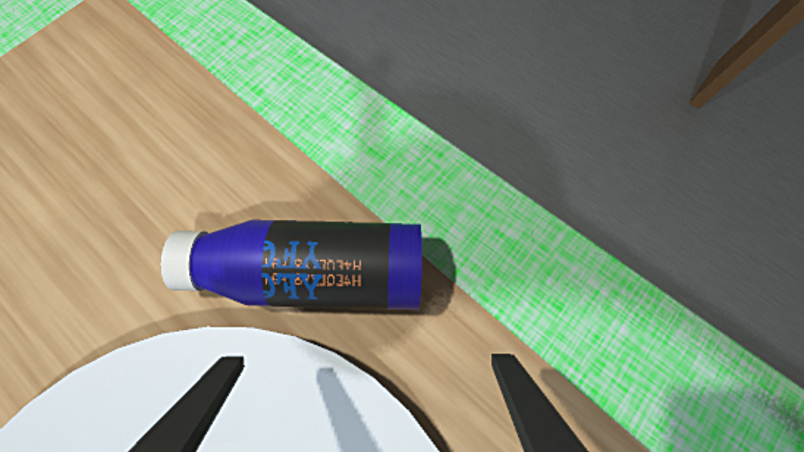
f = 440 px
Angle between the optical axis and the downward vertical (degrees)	18
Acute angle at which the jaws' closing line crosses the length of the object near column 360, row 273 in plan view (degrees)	2
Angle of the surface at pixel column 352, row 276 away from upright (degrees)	62
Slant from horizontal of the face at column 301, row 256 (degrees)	4
